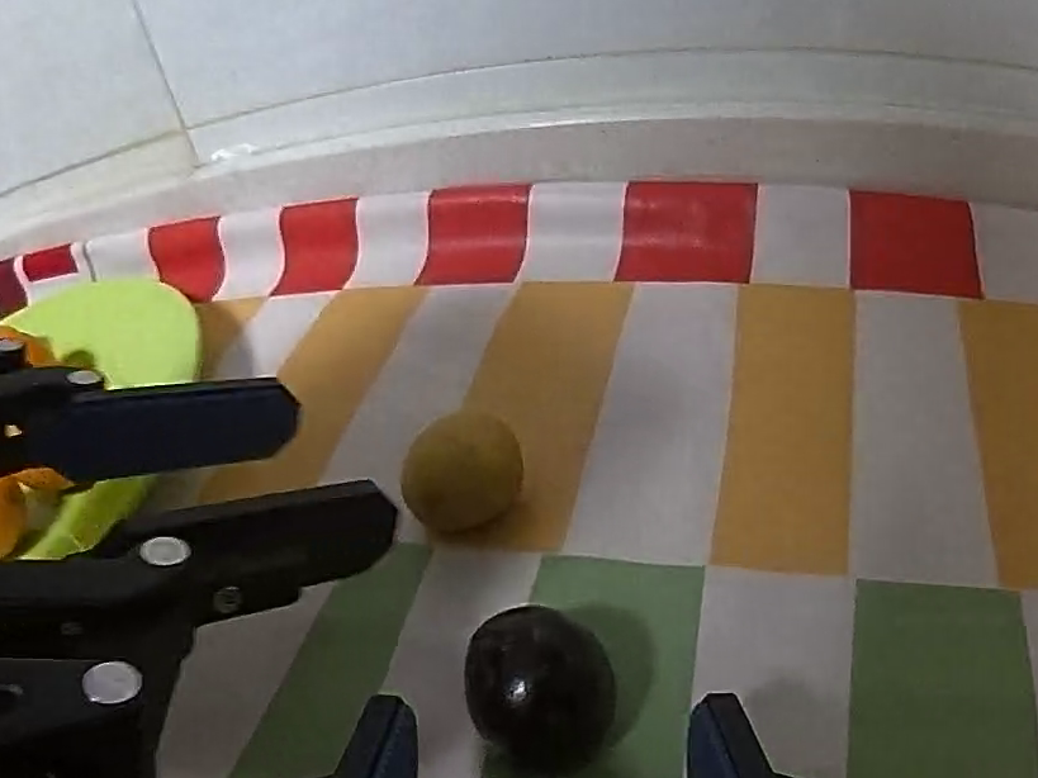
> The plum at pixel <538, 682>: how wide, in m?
approx. 0.027 m
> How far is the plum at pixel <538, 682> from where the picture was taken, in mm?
approx. 129 mm
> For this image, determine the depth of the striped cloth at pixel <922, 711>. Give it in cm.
approx. 13.4 cm
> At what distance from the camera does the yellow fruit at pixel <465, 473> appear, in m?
approx. 0.170 m
